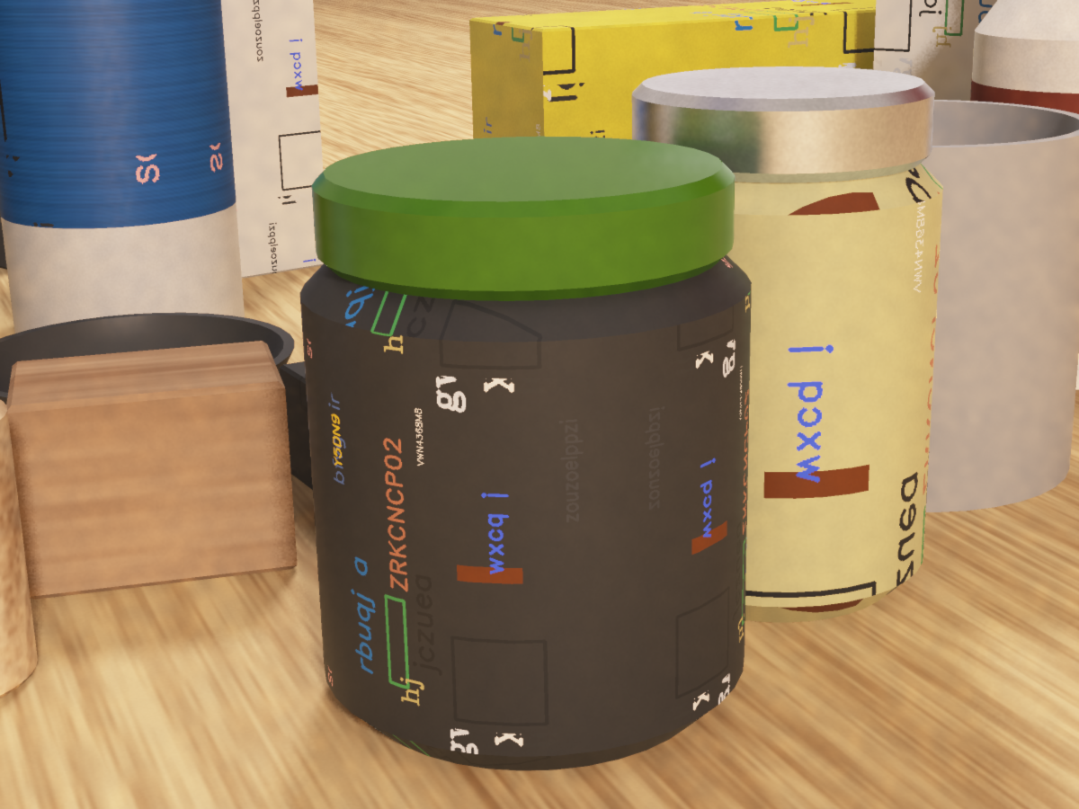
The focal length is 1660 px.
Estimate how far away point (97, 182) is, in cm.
50.9
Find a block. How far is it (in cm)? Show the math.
Location: (151, 467)
Edges: (140, 350), (167, 583)
Span in pixels = sqrt((167 - 140)^2 + (583 - 350)^2) = 235 px
True span ≈ 5.2 cm
Depth = focal length * true span / span in pixels = 1660 * 5.2 / 235 = 36.7 cm
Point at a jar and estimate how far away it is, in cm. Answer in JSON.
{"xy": [529, 444], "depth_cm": 24.9}
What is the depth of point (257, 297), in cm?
59.4
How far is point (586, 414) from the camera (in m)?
0.249
